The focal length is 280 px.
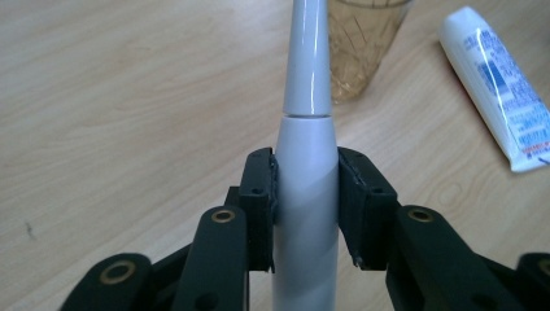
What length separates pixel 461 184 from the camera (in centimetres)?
22.6

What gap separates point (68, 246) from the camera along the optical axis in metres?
0.20

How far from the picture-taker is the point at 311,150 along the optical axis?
9.2cm

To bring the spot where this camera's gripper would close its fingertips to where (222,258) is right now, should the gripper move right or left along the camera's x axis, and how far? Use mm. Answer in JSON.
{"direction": "left", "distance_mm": 20}

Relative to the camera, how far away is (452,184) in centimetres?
22.6

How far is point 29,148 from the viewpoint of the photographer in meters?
0.23

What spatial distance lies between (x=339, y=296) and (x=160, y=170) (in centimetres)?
16.3

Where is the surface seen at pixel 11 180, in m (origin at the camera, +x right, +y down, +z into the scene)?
(-0.207, 0.020, 0.219)

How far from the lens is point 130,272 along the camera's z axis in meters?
0.06

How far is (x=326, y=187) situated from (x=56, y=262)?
0.21 metres

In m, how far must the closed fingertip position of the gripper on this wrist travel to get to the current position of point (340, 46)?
0.12

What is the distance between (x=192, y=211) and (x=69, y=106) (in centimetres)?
15.4

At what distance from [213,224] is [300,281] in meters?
0.04

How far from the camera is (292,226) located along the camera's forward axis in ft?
0.30

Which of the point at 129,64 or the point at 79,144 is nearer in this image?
the point at 79,144

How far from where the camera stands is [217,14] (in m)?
0.30

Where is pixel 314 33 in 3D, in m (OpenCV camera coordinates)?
(0.013, -0.042, 0.096)

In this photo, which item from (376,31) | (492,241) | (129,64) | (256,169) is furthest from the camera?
(129,64)

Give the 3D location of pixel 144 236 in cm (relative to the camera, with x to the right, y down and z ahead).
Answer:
(-9.5, 5.9, 20.4)

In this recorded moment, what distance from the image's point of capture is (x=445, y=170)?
0.23 metres

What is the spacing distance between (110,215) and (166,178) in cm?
4.8

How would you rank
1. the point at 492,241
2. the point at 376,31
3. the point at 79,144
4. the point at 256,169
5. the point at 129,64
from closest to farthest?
1. the point at 256,169
2. the point at 376,31
3. the point at 492,241
4. the point at 79,144
5. the point at 129,64

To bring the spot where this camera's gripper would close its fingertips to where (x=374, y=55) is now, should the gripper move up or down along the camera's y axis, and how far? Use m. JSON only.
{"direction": "up", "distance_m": 0.081}

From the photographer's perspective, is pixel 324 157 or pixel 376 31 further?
pixel 376 31

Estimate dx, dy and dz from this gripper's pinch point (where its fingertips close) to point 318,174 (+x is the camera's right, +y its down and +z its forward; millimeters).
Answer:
(4, -1, -21)

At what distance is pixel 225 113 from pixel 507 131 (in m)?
0.24
